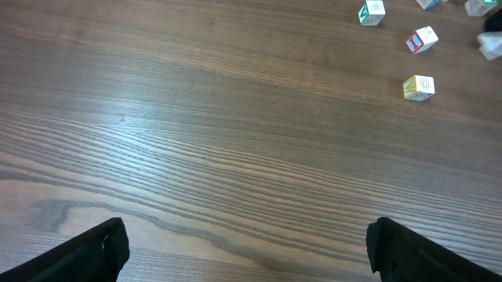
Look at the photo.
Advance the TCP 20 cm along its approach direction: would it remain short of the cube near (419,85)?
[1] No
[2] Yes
2

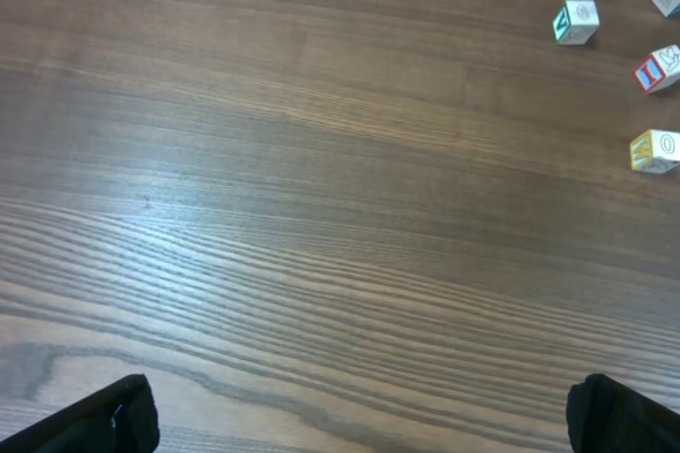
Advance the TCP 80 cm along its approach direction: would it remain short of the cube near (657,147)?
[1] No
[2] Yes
1

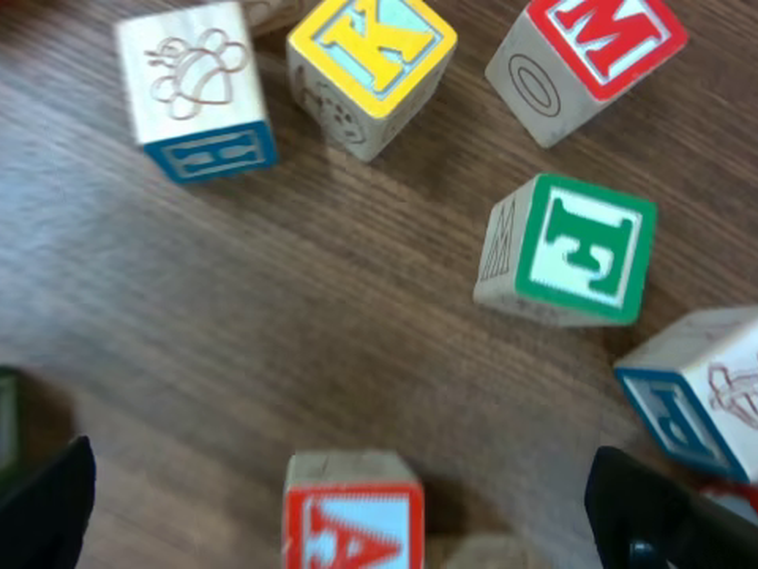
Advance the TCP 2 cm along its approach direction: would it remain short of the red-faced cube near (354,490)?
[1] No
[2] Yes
1

